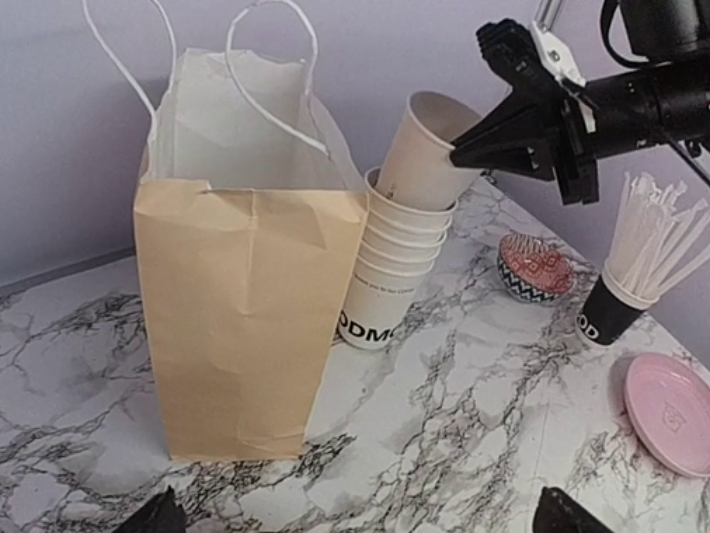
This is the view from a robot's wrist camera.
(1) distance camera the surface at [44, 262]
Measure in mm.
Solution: 479 mm.
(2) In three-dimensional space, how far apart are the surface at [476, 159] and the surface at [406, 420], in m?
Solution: 0.258 m.
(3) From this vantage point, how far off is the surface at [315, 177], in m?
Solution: 0.330 m.
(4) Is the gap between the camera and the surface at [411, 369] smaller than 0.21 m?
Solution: No.
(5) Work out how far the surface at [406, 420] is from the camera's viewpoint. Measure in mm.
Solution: 447 mm.
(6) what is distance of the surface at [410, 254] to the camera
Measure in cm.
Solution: 42.0 cm.
